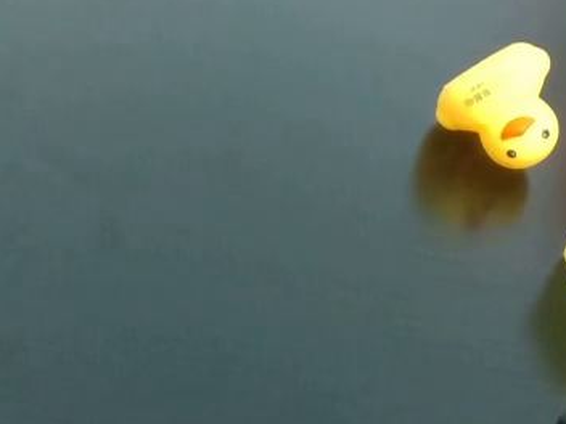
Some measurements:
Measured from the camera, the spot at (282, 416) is 0.281 m away.
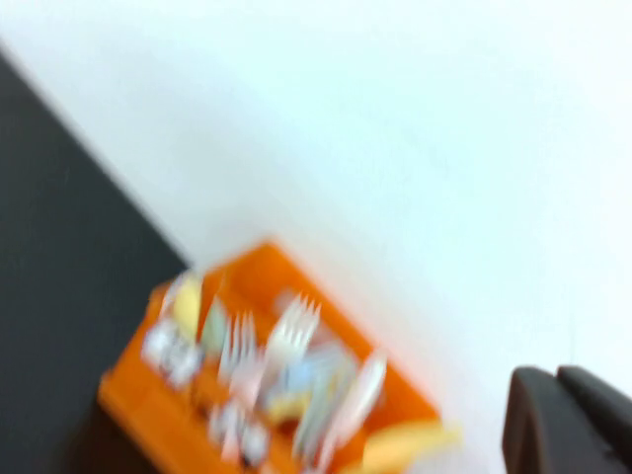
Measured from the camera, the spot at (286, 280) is 0.548 m away.
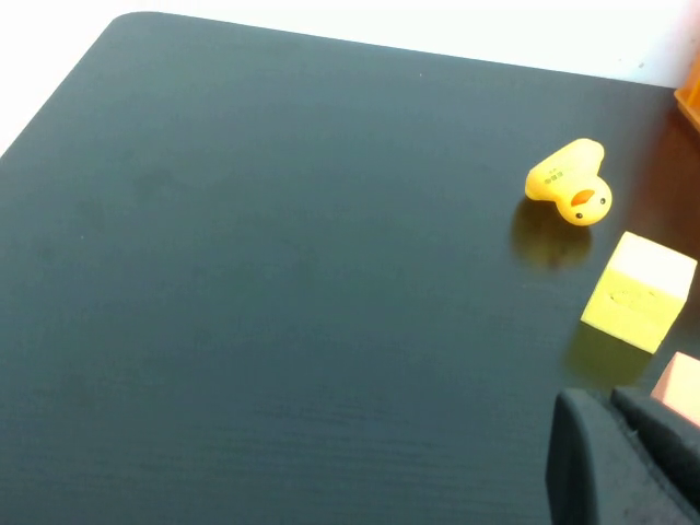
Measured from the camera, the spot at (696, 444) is 0.089 m away.
